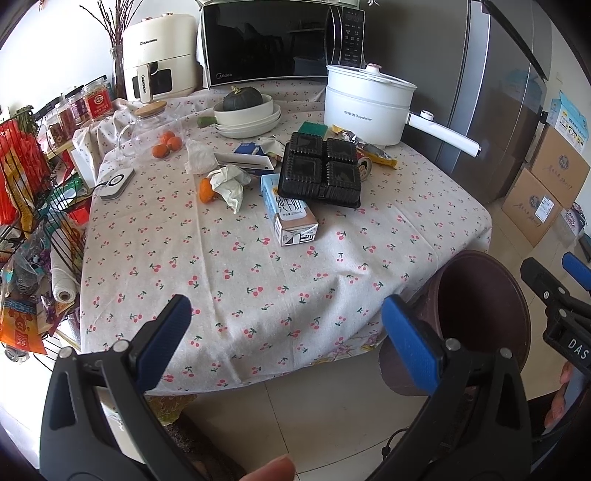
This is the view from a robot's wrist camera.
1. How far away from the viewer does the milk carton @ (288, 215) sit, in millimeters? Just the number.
284
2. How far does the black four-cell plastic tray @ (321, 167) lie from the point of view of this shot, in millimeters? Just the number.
295
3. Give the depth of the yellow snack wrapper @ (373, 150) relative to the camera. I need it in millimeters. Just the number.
394
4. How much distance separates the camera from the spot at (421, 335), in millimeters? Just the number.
71
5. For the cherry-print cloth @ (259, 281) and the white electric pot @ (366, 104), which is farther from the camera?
white electric pot
